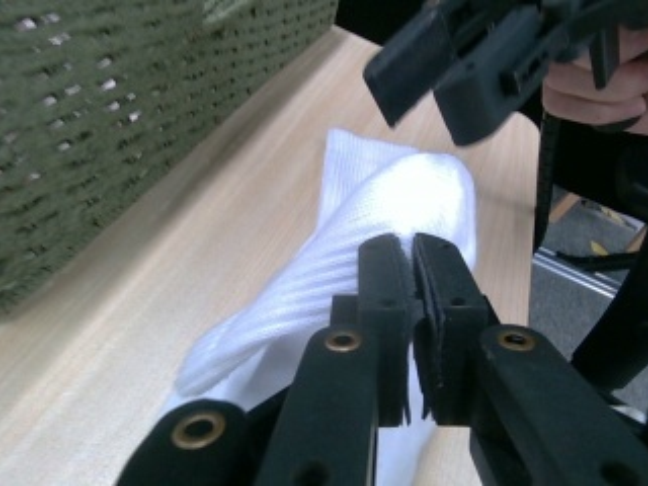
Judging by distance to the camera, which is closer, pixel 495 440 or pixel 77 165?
pixel 495 440

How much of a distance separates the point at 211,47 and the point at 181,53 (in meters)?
0.029

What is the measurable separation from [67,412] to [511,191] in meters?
0.307

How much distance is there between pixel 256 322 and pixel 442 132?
0.940ft

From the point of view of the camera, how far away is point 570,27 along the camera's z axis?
13.3 cm

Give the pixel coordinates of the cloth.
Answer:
(389, 187)

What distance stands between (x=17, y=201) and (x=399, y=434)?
173 mm

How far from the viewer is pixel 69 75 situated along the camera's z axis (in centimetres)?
16.4

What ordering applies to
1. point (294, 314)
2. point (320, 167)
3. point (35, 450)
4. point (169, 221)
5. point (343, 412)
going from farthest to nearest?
point (320, 167), point (169, 221), point (35, 450), point (294, 314), point (343, 412)

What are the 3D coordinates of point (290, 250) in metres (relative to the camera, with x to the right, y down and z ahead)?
(-0.018, 0.004, 0.244)

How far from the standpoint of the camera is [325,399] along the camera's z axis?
2.31 inches

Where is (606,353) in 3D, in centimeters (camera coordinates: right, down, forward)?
(29.1, 11.4, 42.6)

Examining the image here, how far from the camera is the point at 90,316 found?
0.641 ft

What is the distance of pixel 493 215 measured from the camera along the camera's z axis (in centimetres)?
30.6

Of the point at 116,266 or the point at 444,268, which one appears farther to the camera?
the point at 116,266

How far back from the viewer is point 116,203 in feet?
0.730

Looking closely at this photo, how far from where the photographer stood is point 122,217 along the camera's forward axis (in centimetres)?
23.1

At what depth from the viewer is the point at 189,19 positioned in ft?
0.703
